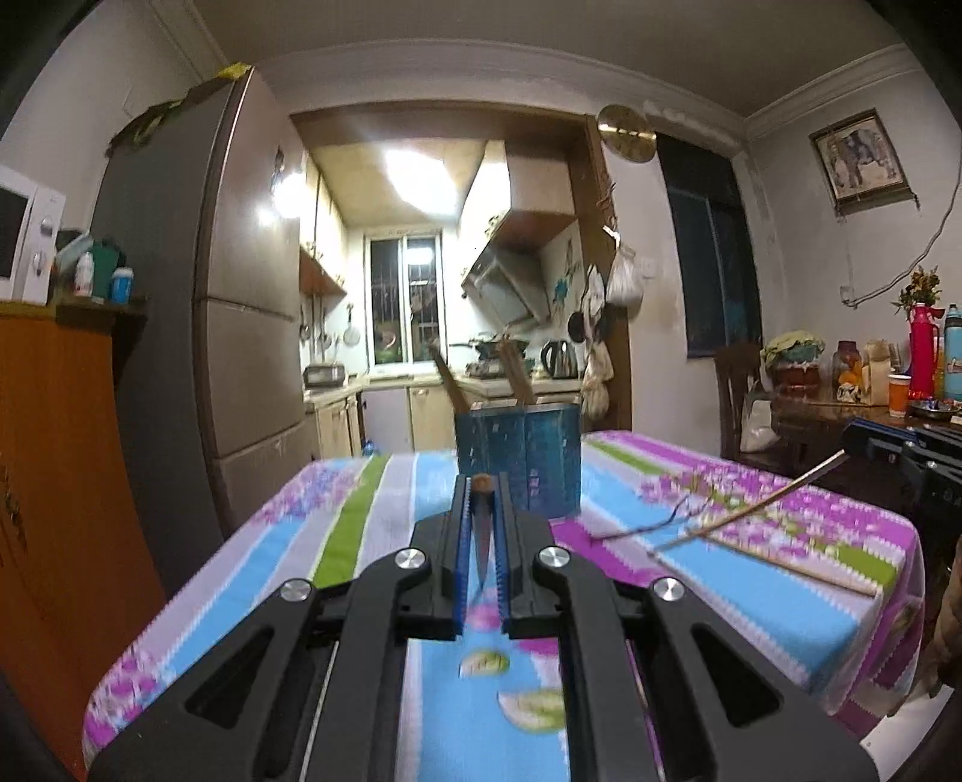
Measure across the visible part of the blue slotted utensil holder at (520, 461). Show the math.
Real size ~ 14.4 cm
Edges: (458, 462), (580, 459)
Size in the image = sqrt((580 - 458)**2 + (462 - 459)**2) = 122 px
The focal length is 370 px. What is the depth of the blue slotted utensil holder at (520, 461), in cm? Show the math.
Distance = focal length * real size / size in the image = 370 * 14.4 / 122 = 43.7 cm
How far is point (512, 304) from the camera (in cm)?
257.2
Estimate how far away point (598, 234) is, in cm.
152.7
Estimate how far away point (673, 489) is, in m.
0.46
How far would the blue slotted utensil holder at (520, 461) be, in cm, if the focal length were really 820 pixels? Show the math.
Distance = focal length * real size / size in the image = 820 * 14.4 / 122 = 96.8 cm
